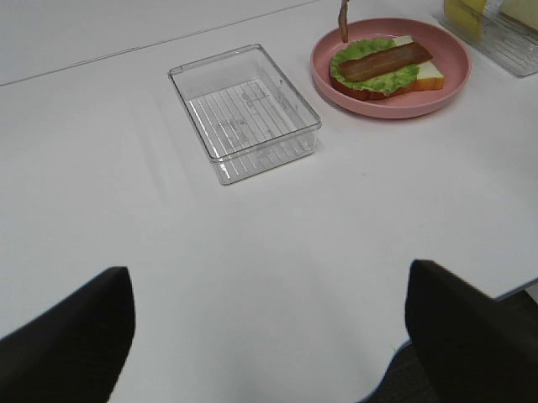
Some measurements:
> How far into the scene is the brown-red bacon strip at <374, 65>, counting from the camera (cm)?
55.4 cm
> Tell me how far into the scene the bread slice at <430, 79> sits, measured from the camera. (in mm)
543 mm
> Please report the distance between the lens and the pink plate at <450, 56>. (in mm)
579 mm
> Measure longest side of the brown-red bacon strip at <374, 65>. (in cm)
12.3 cm
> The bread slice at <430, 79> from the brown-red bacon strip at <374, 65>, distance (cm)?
7.4 cm
